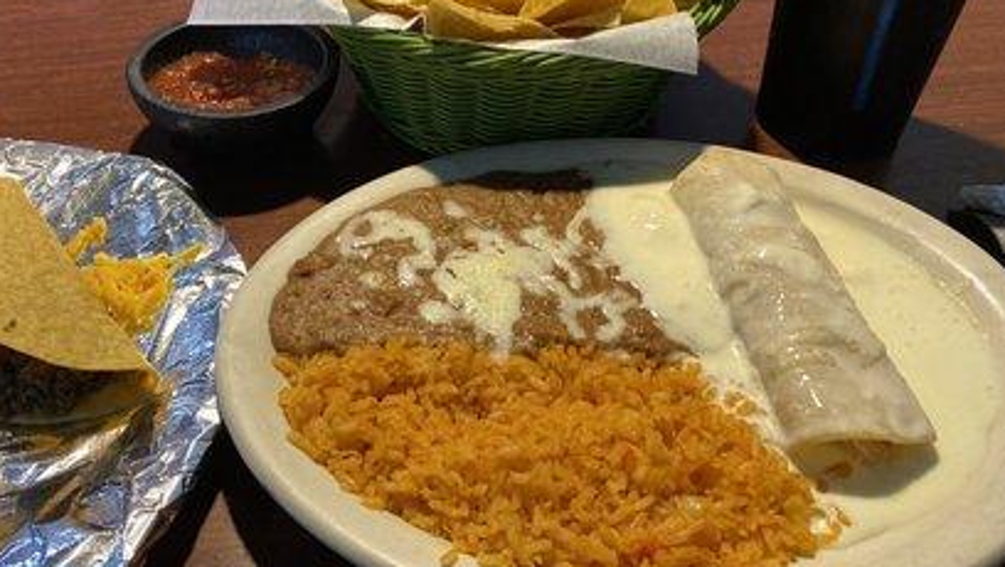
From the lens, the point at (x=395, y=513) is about 56 centimetres away.
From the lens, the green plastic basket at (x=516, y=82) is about 69 centimetres away.
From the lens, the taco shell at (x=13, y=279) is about 62 centimetres away.
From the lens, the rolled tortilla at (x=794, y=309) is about 62 centimetres away.
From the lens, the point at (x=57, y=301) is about 62 centimetres away.
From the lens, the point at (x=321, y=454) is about 58 centimetres away.
